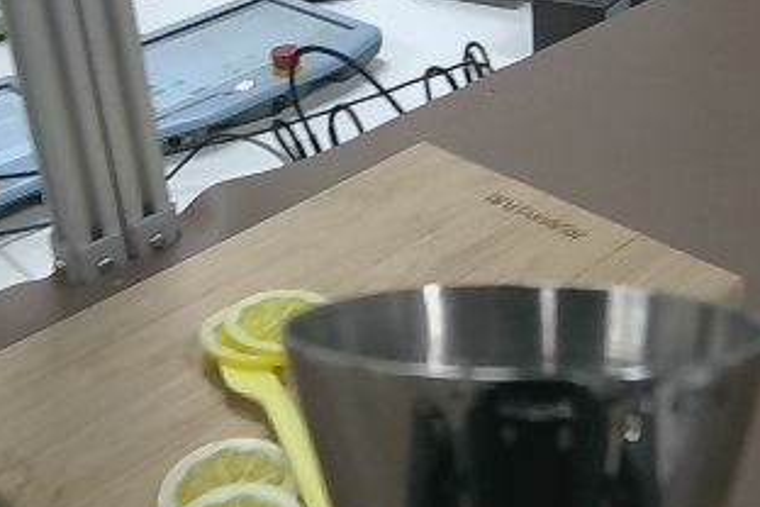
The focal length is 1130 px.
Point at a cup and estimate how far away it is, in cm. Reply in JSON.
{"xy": [527, 444], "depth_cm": 13.1}
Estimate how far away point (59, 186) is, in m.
0.615
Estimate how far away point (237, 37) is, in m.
1.171
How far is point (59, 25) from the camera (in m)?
0.592
